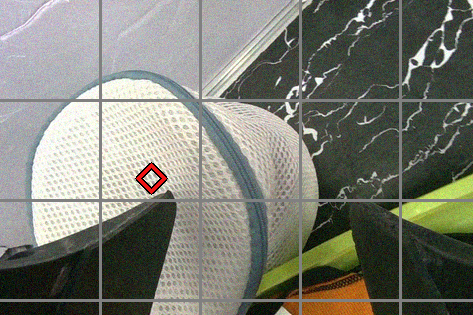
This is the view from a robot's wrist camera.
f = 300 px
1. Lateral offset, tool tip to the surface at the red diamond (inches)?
2.3 inches to the left.
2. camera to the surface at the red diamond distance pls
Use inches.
6.1 inches.
